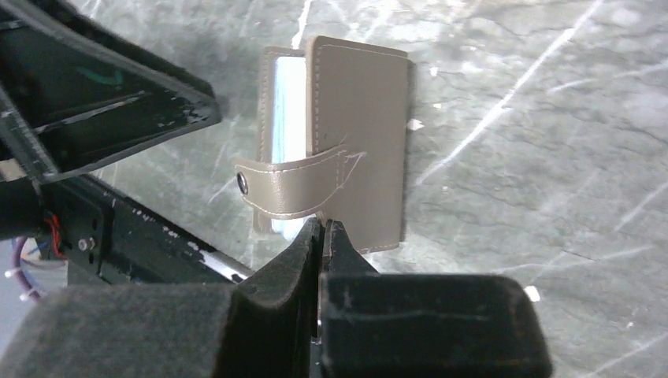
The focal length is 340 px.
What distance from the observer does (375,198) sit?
17.0 cm

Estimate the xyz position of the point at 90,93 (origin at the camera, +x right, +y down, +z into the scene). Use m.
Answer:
(-0.114, -0.043, 0.154)

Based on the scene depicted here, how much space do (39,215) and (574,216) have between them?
0.414m

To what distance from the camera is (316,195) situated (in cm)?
14.0

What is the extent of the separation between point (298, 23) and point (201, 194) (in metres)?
0.141

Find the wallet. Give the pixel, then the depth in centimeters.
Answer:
[363, 118], 15.2 centimeters

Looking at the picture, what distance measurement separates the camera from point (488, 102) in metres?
0.170

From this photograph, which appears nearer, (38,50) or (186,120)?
(38,50)

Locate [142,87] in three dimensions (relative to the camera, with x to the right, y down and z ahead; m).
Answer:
(-0.096, -0.048, 0.164)

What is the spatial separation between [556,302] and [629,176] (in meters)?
0.069

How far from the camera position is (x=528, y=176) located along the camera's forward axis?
0.168m

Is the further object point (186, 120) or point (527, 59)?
point (186, 120)

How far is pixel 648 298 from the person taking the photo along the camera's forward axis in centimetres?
15.6

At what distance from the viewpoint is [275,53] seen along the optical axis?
0.175m

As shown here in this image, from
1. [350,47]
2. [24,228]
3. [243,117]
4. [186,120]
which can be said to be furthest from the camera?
[24,228]

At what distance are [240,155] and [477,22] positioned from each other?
164 millimetres

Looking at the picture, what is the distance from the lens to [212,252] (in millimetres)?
261

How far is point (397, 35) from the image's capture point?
18.2 cm
